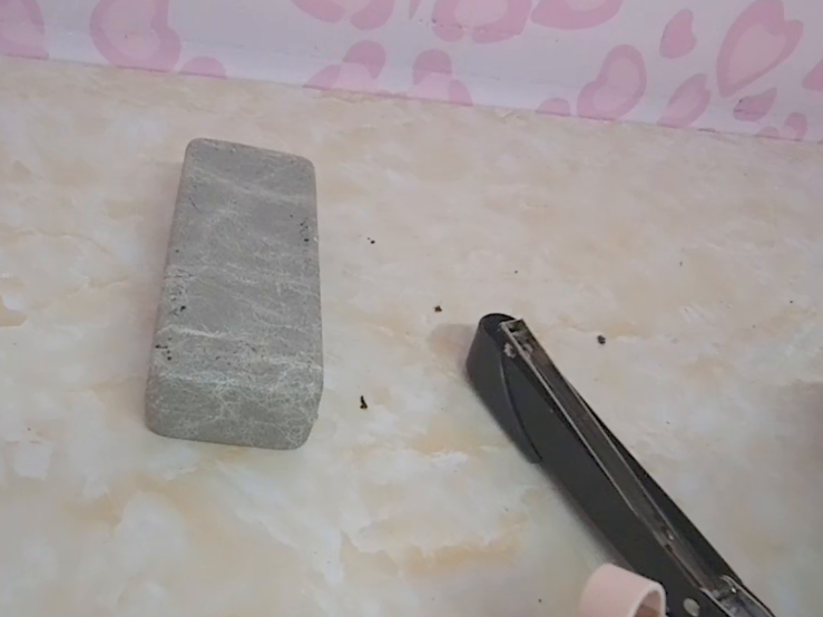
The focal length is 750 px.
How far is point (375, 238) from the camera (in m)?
0.414
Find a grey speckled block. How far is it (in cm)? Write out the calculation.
Location: (233, 307)
Opposite edges: (161, 284), (321, 305)
Apparent span = sqrt((321 - 161)^2 + (305 - 284)^2) = 161 px
Physical span: about 6.5 cm
Depth = focal length * physical span / apparent span = 750 * 6.5 / 161 = 30.3 cm
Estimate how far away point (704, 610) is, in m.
0.262
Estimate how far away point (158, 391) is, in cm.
27.6
